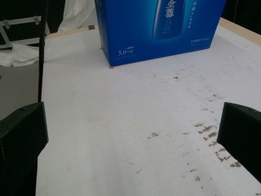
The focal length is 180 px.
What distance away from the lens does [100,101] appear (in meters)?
0.309

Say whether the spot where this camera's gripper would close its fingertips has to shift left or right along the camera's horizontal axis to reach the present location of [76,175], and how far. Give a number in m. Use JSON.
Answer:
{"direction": "left", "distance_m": 0.066}

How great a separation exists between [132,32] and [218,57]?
7.97 inches

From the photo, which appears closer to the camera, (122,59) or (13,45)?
(122,59)

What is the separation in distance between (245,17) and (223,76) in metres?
1.902

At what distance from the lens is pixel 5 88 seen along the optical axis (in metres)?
1.352

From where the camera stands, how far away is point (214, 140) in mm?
250

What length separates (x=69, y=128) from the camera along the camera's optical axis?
26.5 cm

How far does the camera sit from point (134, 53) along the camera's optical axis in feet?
1.243

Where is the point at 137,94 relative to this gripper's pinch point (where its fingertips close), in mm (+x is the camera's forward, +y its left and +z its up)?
(208, -13, 13)

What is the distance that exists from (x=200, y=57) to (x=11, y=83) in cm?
151.9

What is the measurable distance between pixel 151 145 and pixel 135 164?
36 mm

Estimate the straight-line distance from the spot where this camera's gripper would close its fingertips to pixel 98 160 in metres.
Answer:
0.143

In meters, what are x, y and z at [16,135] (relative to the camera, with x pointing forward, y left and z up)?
(0.063, 0.043, -0.014)

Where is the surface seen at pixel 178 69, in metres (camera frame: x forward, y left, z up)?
(0.375, -0.097, 0.058)

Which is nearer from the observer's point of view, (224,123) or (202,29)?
(224,123)

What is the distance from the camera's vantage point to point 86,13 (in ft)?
5.070

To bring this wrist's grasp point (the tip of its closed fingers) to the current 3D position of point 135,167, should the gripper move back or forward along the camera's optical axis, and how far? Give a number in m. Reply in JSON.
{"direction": "forward", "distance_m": 0.108}

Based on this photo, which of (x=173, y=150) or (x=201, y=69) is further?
(x=201, y=69)

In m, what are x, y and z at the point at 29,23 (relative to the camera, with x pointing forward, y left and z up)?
(1.559, 0.941, 0.693)

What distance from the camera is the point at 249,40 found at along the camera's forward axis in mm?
466

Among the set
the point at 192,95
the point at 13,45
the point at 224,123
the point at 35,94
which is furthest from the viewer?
the point at 13,45

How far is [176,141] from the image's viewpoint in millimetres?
249

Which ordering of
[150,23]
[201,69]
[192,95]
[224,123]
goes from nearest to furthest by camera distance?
[224,123], [192,95], [150,23], [201,69]

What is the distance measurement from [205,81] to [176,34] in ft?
0.384

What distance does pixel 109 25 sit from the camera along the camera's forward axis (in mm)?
323

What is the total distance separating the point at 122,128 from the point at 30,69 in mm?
1576
